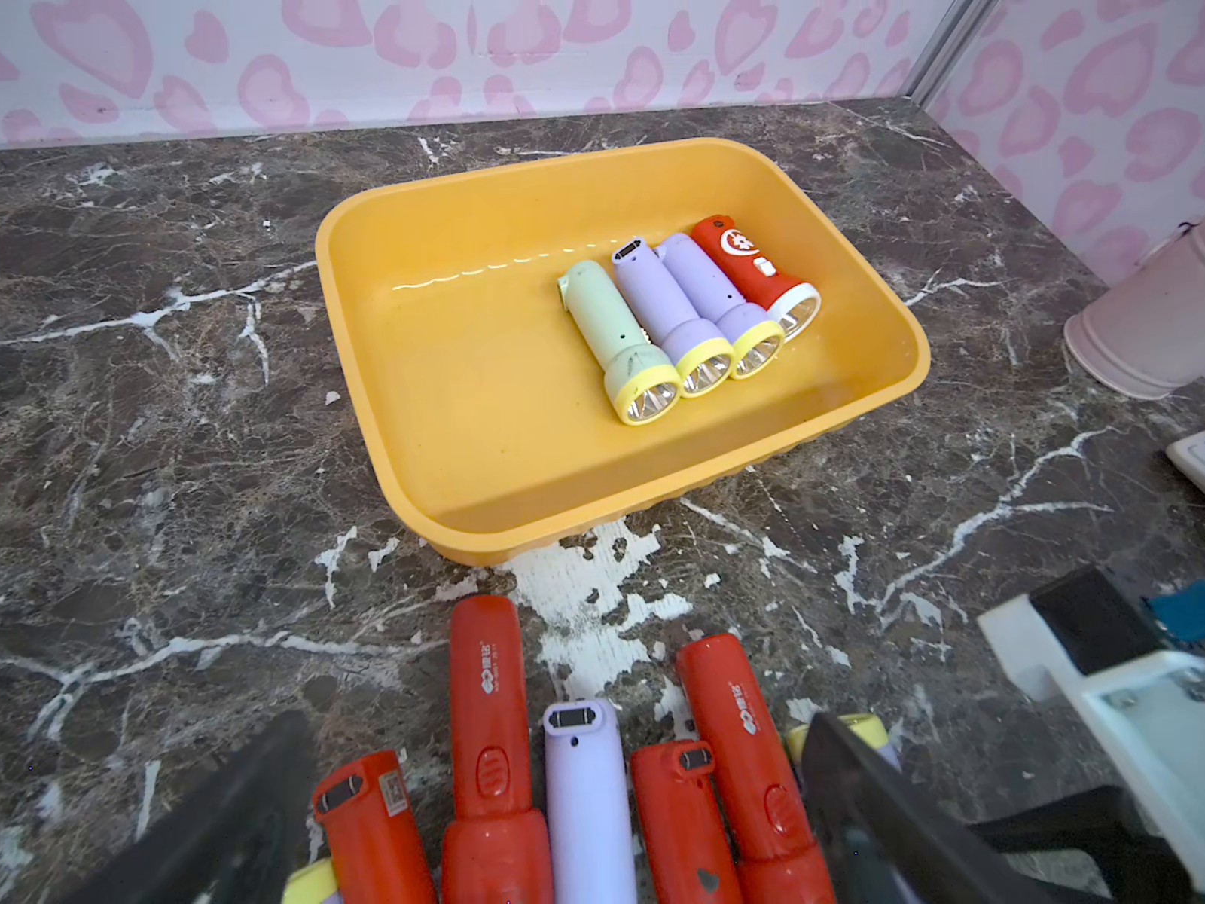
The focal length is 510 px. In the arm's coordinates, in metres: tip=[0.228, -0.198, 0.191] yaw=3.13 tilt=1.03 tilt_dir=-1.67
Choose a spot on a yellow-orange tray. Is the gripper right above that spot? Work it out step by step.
Yellow-orange tray: pixel (508, 459)
Where the gripper would land: (508, 764)
Gap right in the picture ≈ -0.005 m
Gap up in the picture ≈ 0.159 m
Picture right, in the arm's axes = (cos(yaw), sin(yaw)) = (cos(3.13), sin(3.13)) = (-1.000, 0.012)
Picture up, in the arm's axes = (-sin(yaw), cos(yaw)) = (-0.012, -1.000)
Move = gap right × picture right + gap up × picture up = -0.005 × (-1.000, 0.012) + 0.159 × (-0.012, -1.000) = (0.003, -0.159) m
New position = tip + move = (0.228, -0.198) + (0.003, -0.159) = (0.231, -0.357) m
Distance to move = √(0.003² + (-0.159)²) = 0.159 m
Lined up (within 0.02 m)? 0.159 ≥ 0.02, so no
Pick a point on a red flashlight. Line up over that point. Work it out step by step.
Red flashlight: pixel (779, 871)
Where the gripper would land: (508, 764)
Gap right in the picture ≈ 0.114 m
Gap up in the picture ≈ -0.037 m
Picture right, in the arm's axes = (cos(yaw), sin(yaw)) = (cos(3.13), sin(3.13)) = (-1.000, 0.012)
Picture up, in the arm's axes = (-sin(yaw), cos(yaw)) = (-0.012, -1.000)
Move = gap right × picture right + gap up × picture up = 0.114 × (-1.000, 0.012) + (-0.037) × (-0.012, -1.000) = (-0.114, 0.038) m
New position = tip + move = (0.228, -0.198) + (-0.114, 0.038) = (0.114, -0.160) m
Distance to move = √((-0.114)² + 0.038²) = 0.120 m
Lined up before moving (within 0.02 m)? 0.120 ≥ 0.02, so no
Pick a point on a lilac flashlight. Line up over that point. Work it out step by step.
Lilac flashlight: pixel (689, 337)
Where the gripper would land: (508, 764)
Gap right in the picture ≈ 0.109 m
Gap up in the picture ≈ 0.229 m
Picture right, in the arm's axes = (cos(yaw), sin(yaw)) = (cos(3.13), sin(3.13)) = (-1.000, 0.012)
Picture up, in the arm's axes = (-sin(yaw), cos(yaw)) = (-0.012, -1.000)
Move = gap right × picture right + gap up × picture up = 0.109 × (-1.000, 0.012) + 0.229 × (-0.012, -1.000) = (-0.112, -0.228) m
New position = tip + move = (0.228, -0.198) + (-0.112, -0.228) = (0.116, -0.426) m
Distance to move = √((-0.112)² + (-0.228)²) = 0.254 m
Lined up before moving (within 0.02 m)? 0.254 ≥ 0.02, so no
